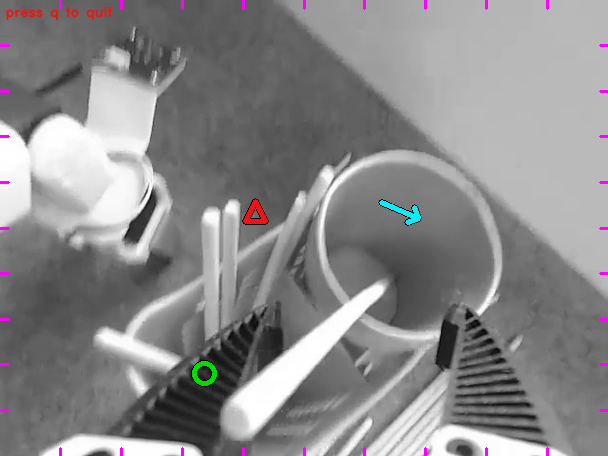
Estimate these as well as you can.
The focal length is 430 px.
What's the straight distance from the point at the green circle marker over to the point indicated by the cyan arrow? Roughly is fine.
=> ~14 cm
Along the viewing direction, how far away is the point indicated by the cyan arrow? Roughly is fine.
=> The depth is 21 cm.
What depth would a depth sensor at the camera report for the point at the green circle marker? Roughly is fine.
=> It's 9 cm away.
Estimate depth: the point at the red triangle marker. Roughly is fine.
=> Depth: 37 cm.
